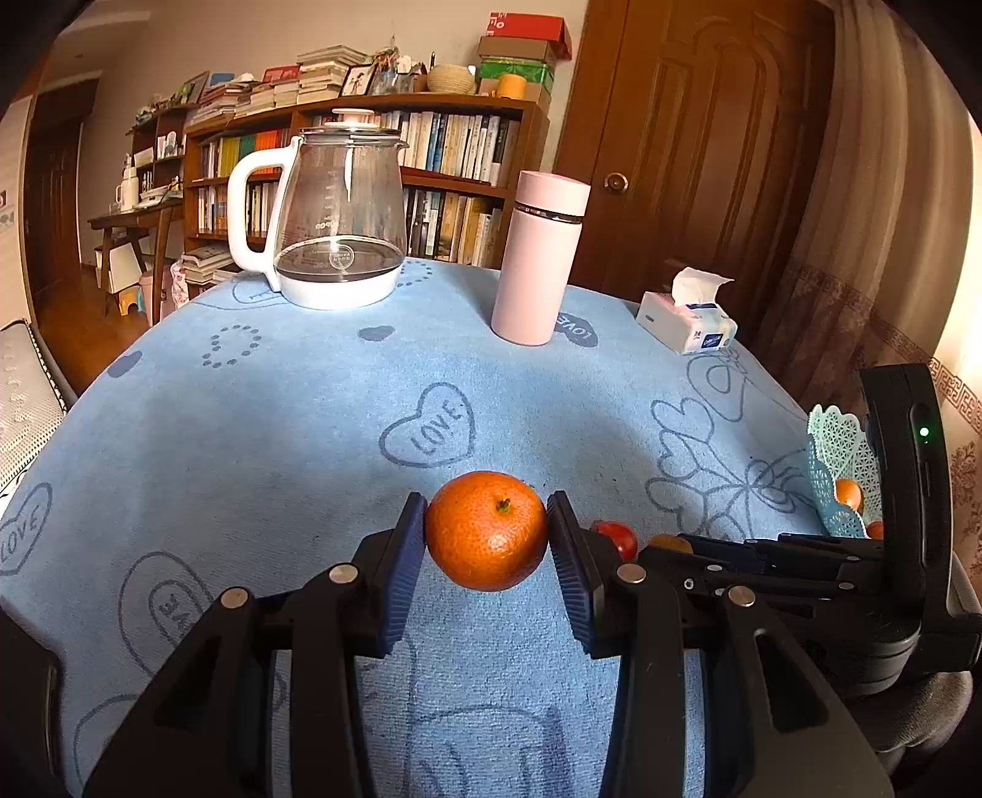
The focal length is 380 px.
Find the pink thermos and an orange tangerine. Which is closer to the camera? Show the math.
Pink thermos: pixel (541, 258), depth ≈ 30.8 cm
Orange tangerine: pixel (487, 530), depth ≈ 10.1 cm
Compare the depths: 10.1 < 30.8
Answer: orange tangerine
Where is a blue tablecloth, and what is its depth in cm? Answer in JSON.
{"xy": [307, 430], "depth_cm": 21.3}
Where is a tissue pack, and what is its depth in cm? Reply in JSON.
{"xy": [688, 320], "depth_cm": 40.0}
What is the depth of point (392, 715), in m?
0.104
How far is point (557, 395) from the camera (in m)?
0.296
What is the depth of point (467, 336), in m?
0.345
